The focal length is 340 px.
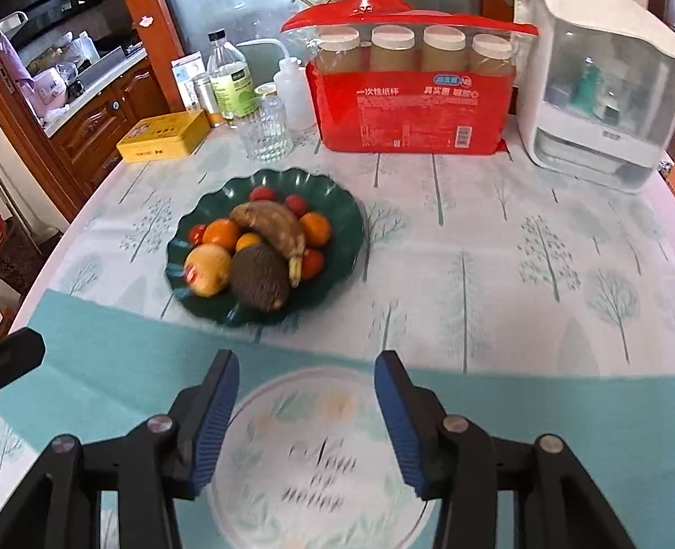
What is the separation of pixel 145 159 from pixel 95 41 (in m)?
1.581

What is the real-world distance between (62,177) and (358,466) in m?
1.399

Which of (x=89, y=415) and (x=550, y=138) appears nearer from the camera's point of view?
(x=89, y=415)

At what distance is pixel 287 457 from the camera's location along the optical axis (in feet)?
0.875

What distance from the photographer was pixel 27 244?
98.8cm

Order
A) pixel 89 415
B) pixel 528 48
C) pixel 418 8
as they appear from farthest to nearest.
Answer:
pixel 418 8 → pixel 528 48 → pixel 89 415

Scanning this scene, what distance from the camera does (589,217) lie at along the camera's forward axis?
0.387 meters

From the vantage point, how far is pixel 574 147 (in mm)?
396

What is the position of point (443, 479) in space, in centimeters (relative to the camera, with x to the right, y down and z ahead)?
(2.6, 4.7, 6.6)

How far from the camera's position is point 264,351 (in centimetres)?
33.0

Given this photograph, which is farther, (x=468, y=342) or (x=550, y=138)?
(x=550, y=138)

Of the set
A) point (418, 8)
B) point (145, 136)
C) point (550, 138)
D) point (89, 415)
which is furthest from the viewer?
point (145, 136)

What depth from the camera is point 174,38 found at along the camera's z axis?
0.522 meters

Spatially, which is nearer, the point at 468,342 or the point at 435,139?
the point at 468,342

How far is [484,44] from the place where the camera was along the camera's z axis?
12.97 inches

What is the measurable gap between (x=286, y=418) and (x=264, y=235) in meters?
0.187

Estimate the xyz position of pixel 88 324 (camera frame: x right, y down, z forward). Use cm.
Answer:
(-32.9, 7.0, 36.3)

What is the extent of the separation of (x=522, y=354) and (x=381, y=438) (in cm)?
16.1

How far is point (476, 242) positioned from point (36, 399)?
1.993ft

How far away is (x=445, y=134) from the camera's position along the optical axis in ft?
1.474

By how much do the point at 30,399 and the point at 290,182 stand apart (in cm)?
48.3

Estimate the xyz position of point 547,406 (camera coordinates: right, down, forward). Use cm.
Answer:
(20.4, 12.5, 26.4)

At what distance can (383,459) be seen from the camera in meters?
0.260
